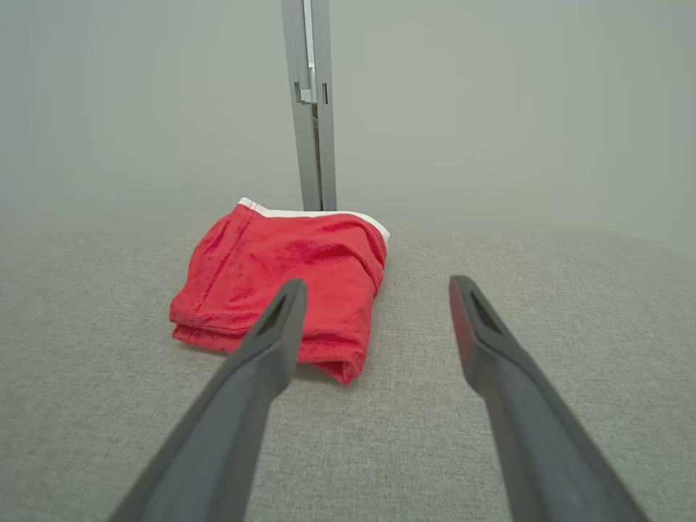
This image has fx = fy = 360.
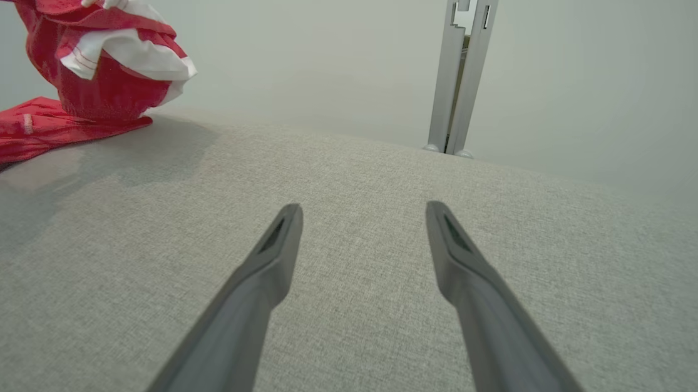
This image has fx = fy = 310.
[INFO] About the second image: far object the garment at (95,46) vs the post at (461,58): the post
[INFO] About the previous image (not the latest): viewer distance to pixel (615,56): 56.5cm
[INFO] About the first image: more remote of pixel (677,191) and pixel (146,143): pixel (146,143)
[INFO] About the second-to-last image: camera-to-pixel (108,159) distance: 81.9cm
